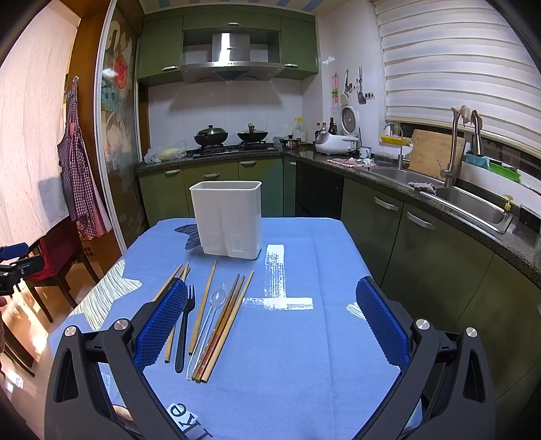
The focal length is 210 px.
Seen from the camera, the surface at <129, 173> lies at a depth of 1.4 m.
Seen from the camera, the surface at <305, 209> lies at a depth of 1.5 m.
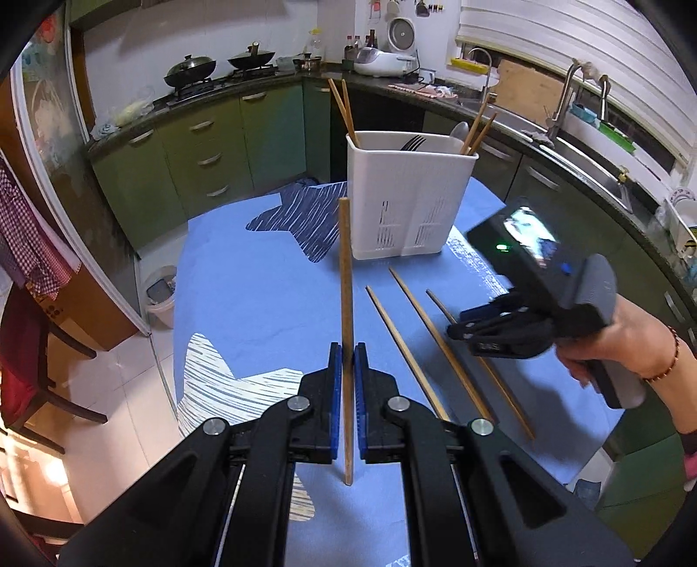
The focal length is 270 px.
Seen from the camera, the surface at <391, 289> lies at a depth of 0.3 m.
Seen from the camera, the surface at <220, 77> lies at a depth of 1.3 m.
